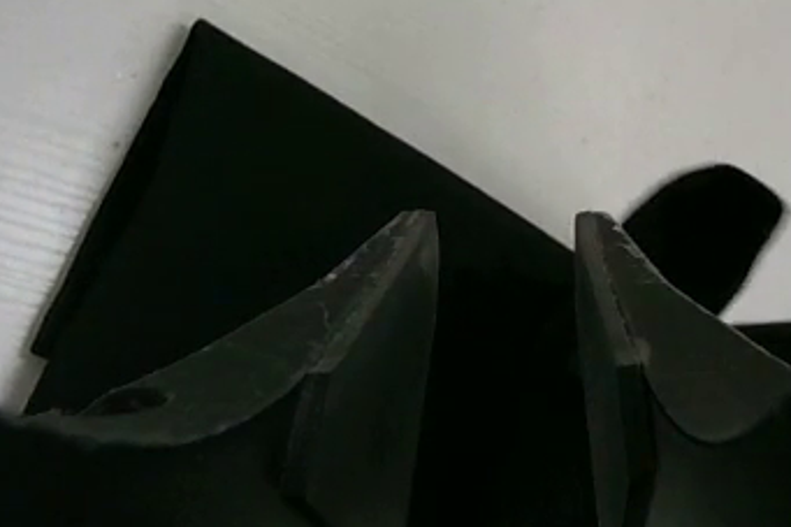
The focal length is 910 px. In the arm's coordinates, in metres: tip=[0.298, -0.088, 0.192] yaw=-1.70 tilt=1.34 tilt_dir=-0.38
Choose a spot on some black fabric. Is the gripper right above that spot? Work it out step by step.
Black fabric: pixel (251, 182)
Where the gripper would land: (84, 332)
Offset right in the image ≈ 0.047 m
Offset up in the image ≈ 0.056 m
Image right, in the arm's axes = (cos(yaw), sin(yaw)) = (cos(-1.70), sin(-1.70)) = (-0.129, -0.992)
Image up, in the arm's axes = (-sin(yaw), cos(yaw)) = (0.992, -0.129)
Move = offset right · image right + offset up · image up = 0.047 · (-0.129, -0.992) + 0.056 · (0.992, -0.129) = (0.049, -0.054) m
Goal = tip + move = (0.298, -0.088) + (0.049, -0.054) = (0.347, -0.142) m
Distance to move = √(0.049² + (-0.054)²) = 0.073 m
Lined up (within 0.02 m)? 0.073 ≥ 0.02, so no
